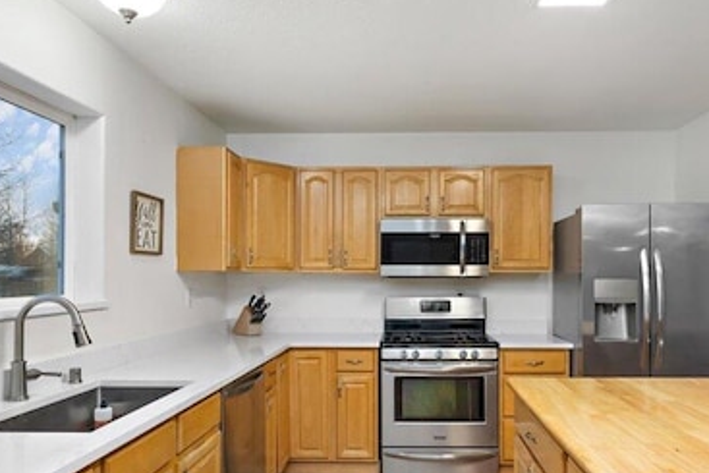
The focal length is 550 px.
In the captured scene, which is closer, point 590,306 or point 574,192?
point 590,306

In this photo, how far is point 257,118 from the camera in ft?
13.4

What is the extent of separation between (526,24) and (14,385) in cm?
248

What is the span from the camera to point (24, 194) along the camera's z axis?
2451 mm

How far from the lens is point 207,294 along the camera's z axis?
404 cm

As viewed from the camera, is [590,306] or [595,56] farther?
[590,306]

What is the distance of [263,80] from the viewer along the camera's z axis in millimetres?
3270

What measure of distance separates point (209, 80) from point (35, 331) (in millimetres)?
1723

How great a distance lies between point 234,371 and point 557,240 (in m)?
2.56

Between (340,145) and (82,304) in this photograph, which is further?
(340,145)

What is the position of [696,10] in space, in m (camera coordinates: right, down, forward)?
(1.44, -0.94, 2.29)

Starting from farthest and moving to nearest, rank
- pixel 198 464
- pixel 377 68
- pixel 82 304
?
1. pixel 377 68
2. pixel 82 304
3. pixel 198 464

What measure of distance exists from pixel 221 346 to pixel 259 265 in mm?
656

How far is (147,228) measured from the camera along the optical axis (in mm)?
3148

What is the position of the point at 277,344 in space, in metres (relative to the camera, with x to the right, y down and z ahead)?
(-0.50, 0.72, 3.61)

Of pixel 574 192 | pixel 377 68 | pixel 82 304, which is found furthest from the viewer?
pixel 574 192

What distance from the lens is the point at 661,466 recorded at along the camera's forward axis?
1.21 meters

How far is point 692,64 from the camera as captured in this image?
2.88 meters

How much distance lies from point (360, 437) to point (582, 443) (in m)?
2.42

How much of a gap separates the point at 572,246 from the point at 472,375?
1085mm

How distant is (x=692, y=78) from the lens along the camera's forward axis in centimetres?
308

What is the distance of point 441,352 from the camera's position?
3556 mm

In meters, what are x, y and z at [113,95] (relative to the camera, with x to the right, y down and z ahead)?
(-1.17, -0.68, 2.83)
